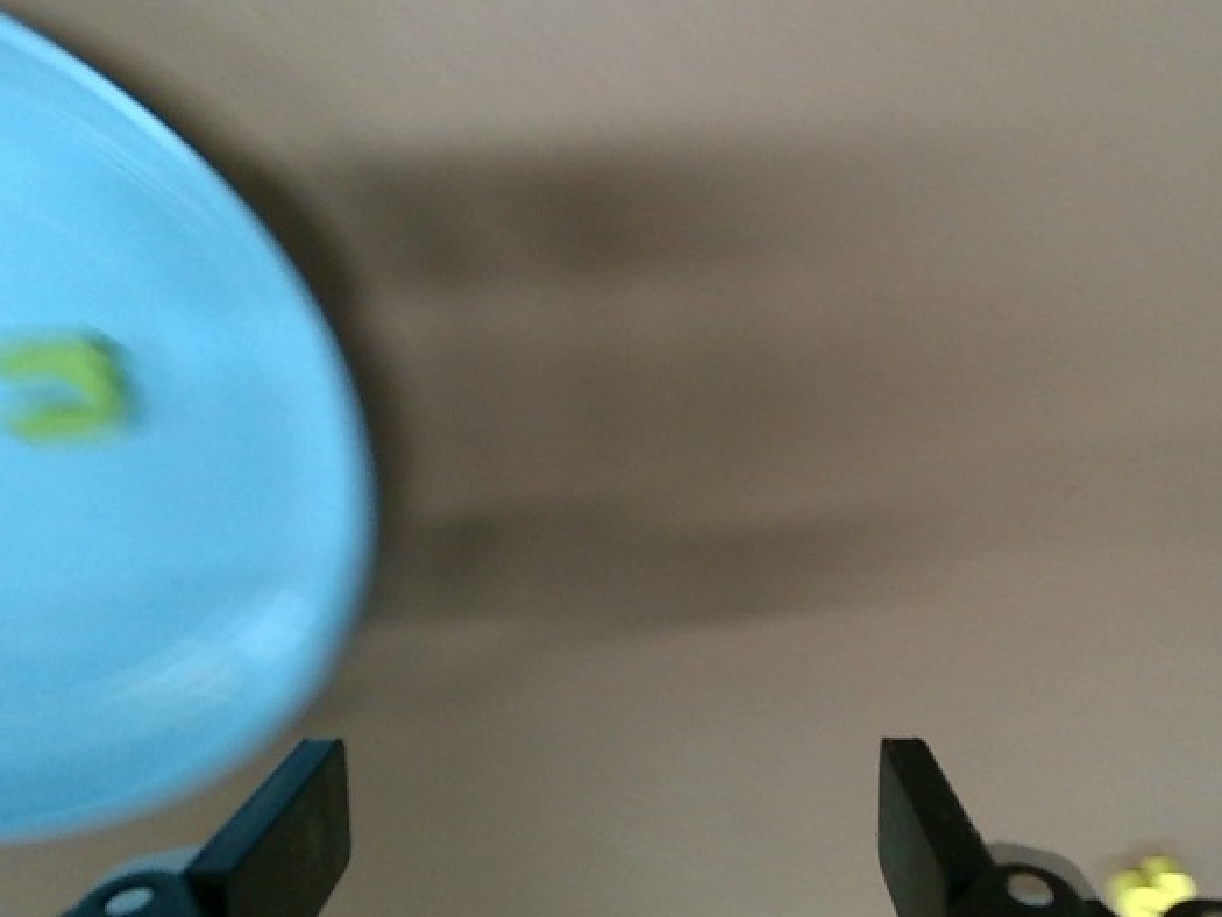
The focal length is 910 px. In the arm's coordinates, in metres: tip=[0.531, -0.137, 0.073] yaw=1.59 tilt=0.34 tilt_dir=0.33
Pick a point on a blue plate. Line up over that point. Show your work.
Blue plate: at (145, 466)
Where the gripper would land: (599, 532)
Error right in the image ≈ -0.104 m
Error up in the image ≈ 0.030 m
Image right, in the arm's axes = (cos(yaw), sin(yaw)) = (cos(1.59), sin(1.59)) = (-0.019, 1.000)
Image up, in the arm's axes = (-sin(yaw), cos(yaw)) = (-1.000, -0.019)
Move = error right × image right + error up × image up = -0.104 × (-0.019, 1.000) + 0.030 × (-1.000, -0.019) = (-0.028, -0.105) m
Target = tip + move = (0.531, -0.137) + (-0.028, -0.105) = (0.503, -0.242) m
Distance to move = √((-0.028)² + (-0.105)²) = 0.109 m
Lined up before moving (within 0.02 m)? 0.109 ≥ 0.02, so no
